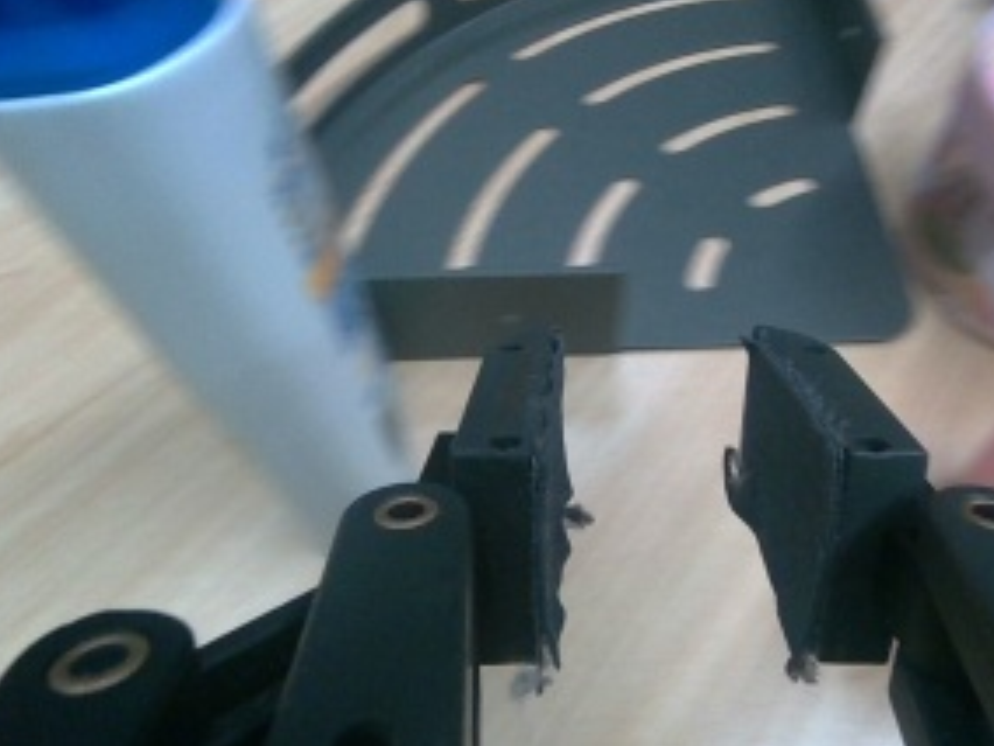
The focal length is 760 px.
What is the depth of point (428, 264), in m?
0.258
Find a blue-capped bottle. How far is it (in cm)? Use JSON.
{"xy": [92, 43], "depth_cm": 8.6}
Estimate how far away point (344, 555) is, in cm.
6.8
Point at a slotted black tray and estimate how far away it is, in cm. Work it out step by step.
Pixel: (586, 148)
Opposite edges: (323, 158), (848, 136)
Apparent span = √((848 − 323)² + (158 − 136)²) = 525 px
True span ≈ 20.0 cm
Depth = focal length × true span ÷ apparent span = 760 × 20.0 ÷ 525 = 29.0 cm
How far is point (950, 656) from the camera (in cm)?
6.9
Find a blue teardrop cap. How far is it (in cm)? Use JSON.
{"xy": [36, 22], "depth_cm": 8.2}
